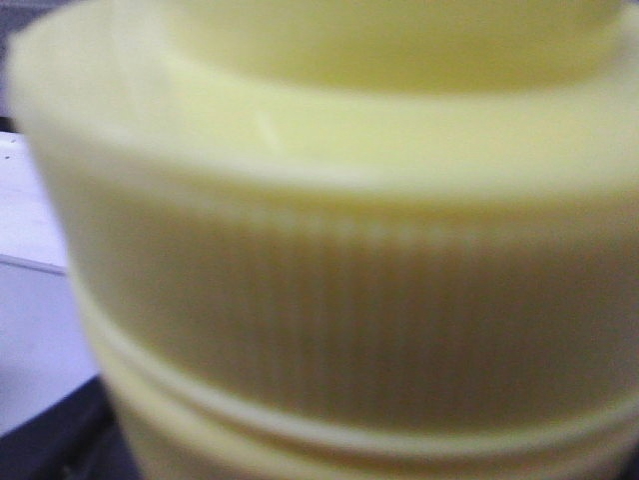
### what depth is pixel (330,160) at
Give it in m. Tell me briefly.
The range from the camera to pixel (330,160) is 0.210 m.

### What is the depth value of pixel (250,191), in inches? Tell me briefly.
Pixel (250,191) appears at a camera distance of 8.0 in.

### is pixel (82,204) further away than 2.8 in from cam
yes

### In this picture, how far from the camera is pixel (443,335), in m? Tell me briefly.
The estimated depth of pixel (443,335) from the camera is 0.170 m.

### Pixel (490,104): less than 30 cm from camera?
yes

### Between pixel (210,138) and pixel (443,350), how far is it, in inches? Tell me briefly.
The vector from pixel (443,350) to pixel (210,138) has a length of 5.4 in.

